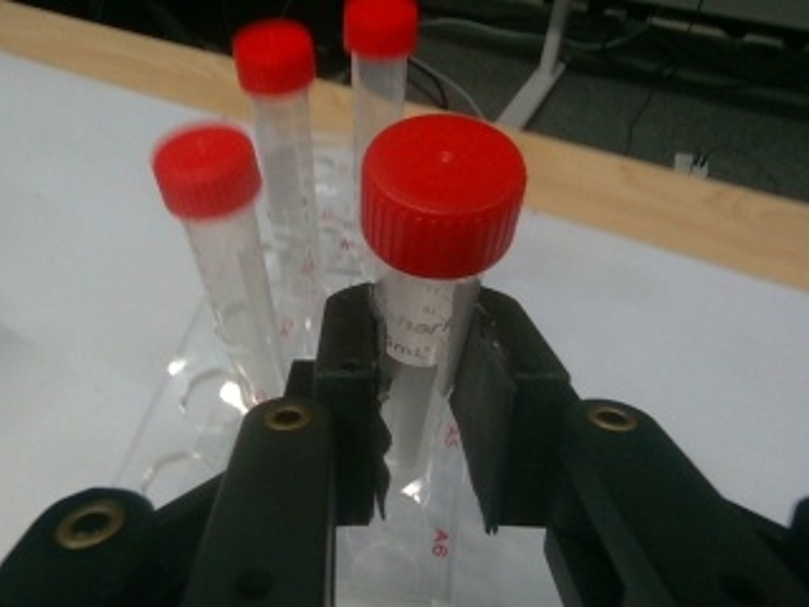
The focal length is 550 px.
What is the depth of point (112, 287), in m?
0.260
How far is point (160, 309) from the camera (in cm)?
25.0
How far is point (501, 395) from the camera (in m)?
0.074
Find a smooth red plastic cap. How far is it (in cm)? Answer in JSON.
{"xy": [271, 44], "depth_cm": 14.1}
